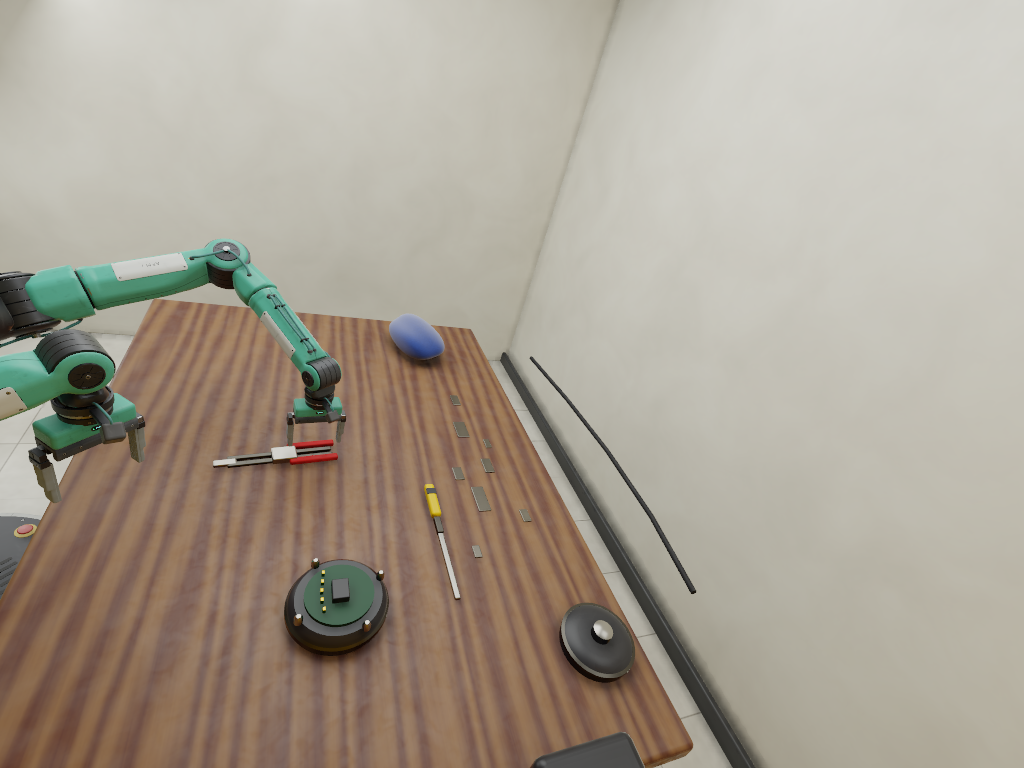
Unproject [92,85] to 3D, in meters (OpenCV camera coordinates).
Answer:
(-1.753, -1.247, 2.077)

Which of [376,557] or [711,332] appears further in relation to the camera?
[711,332]

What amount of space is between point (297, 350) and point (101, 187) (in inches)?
76.21

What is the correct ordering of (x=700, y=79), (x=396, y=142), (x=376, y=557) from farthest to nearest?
(x=396, y=142) > (x=700, y=79) > (x=376, y=557)

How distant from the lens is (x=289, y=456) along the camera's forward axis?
4.225 feet

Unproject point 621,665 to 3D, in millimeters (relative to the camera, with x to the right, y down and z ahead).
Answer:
(229, 589, 1041)

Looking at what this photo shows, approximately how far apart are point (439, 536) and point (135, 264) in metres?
0.927

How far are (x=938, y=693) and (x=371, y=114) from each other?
2985 millimetres

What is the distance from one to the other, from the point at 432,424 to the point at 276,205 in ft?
5.623

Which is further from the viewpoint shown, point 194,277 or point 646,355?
point 646,355

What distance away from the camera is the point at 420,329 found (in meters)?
1.873

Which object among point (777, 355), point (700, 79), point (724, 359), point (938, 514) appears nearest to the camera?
point (938, 514)

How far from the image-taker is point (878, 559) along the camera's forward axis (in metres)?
1.334

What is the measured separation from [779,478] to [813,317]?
520 millimetres

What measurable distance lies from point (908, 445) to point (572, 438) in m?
1.630

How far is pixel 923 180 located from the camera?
1.278 m

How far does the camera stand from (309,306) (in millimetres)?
2914

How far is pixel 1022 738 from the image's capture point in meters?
1.065

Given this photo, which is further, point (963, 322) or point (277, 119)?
point (277, 119)

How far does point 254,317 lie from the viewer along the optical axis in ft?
6.010

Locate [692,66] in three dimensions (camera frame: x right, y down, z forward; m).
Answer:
(0.741, -1.304, 2.042)

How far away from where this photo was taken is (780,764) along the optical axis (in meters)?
1.561

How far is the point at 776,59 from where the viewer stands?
1.686 meters
